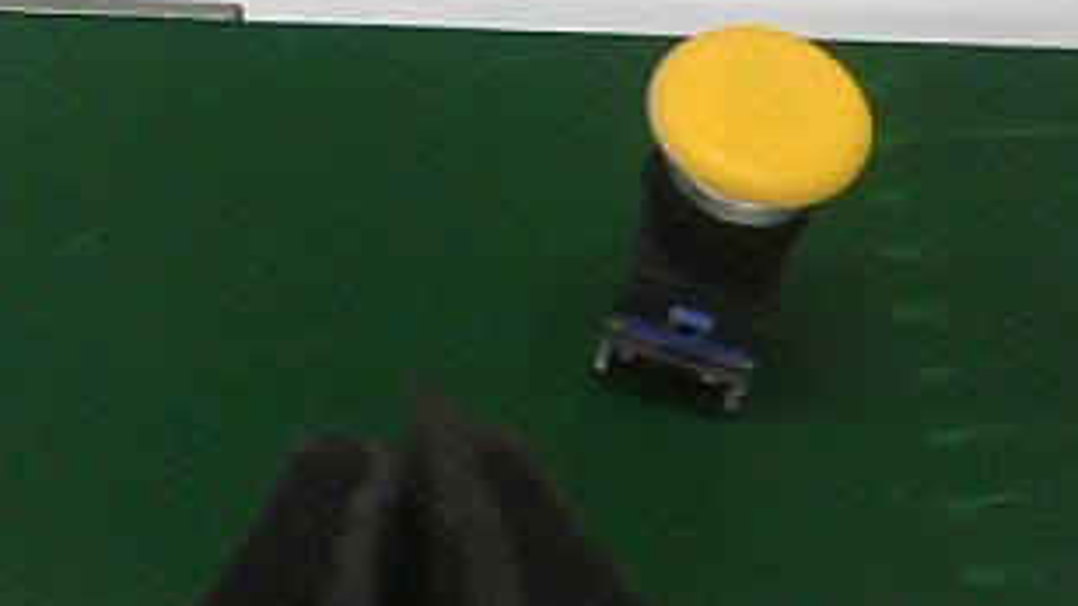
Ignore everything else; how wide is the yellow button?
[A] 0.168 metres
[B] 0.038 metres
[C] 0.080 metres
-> [B]
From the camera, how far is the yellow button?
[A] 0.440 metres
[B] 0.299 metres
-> [B]
